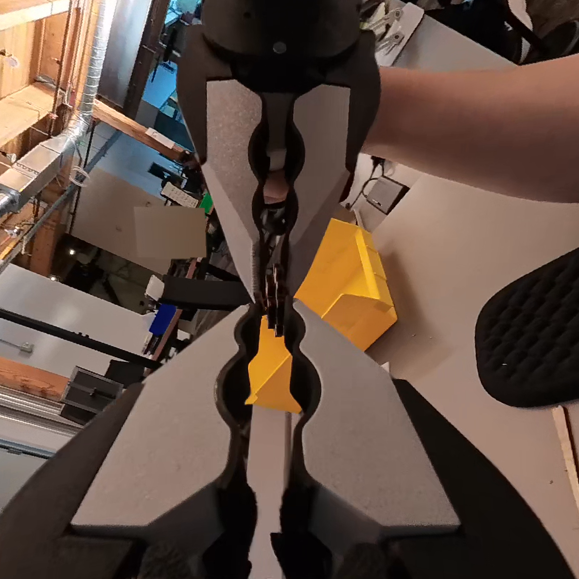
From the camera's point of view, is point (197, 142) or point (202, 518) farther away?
Point (197, 142).
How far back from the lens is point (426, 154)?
311 millimeters.
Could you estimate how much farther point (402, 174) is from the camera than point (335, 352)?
698 millimeters.
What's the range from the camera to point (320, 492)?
66 millimeters.
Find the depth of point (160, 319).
2542 millimeters.
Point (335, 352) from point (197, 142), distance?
117 millimeters.
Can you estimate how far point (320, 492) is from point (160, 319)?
2627 millimeters.
